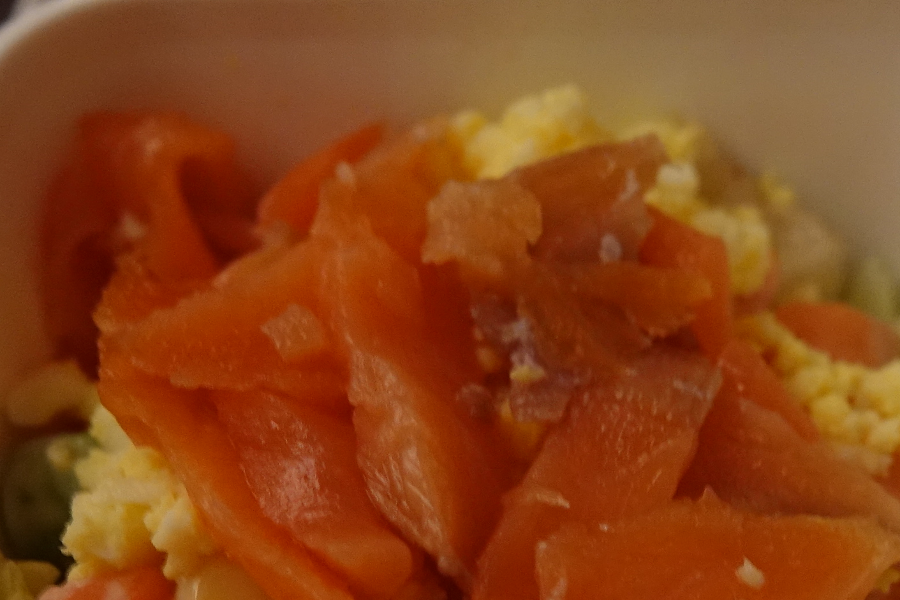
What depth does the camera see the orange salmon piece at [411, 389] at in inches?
That's 4.6in.
